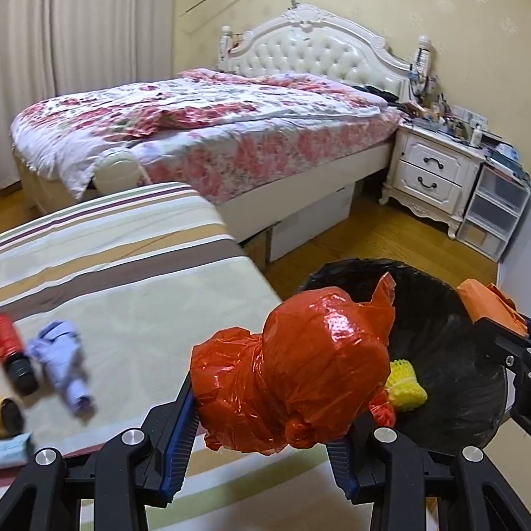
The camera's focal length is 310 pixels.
If the image were mistakenly rotated 180 degrees, which side of centre would the striped bed cover at pixel (147,270) land on, right or left?
Answer: right
Would turning the camera right swing it away from or toward the striped bed cover at pixel (147,270)?
Answer: away from
